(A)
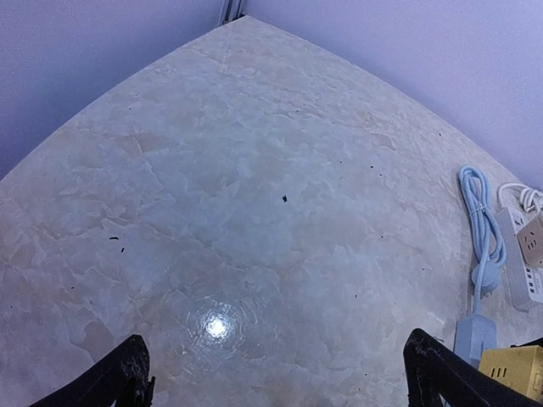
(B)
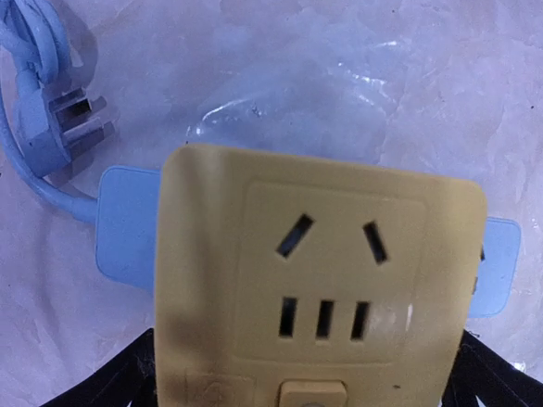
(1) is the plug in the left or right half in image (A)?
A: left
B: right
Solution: B
